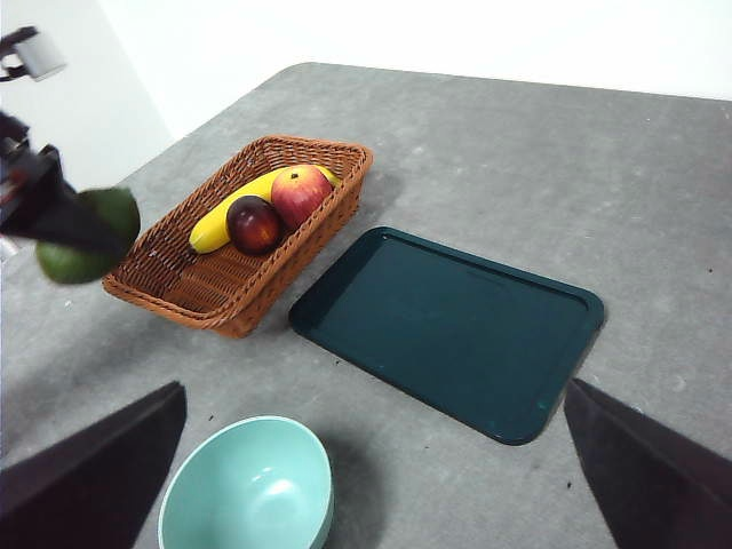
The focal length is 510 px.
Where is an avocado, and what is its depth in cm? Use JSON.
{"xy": [74, 262], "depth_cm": 40.4}
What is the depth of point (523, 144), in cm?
66.7
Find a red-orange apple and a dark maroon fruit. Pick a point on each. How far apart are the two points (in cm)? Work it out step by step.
Red-orange apple: at (295, 192), depth: about 57.9 cm
Dark maroon fruit: at (254, 224), depth: about 57.0 cm
Offset in the image plane: about 5.7 cm
Depth offset = 57.9 - 57.0 = 0.9 cm
Total distance = sqrt(offset in the image plane^2 + depth offset^2) = sqrt(5.7^2 + 0.9^2) = 5.8 cm
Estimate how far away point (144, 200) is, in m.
0.77
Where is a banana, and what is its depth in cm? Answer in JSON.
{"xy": [211, 231], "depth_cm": 60.0}
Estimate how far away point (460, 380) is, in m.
0.43
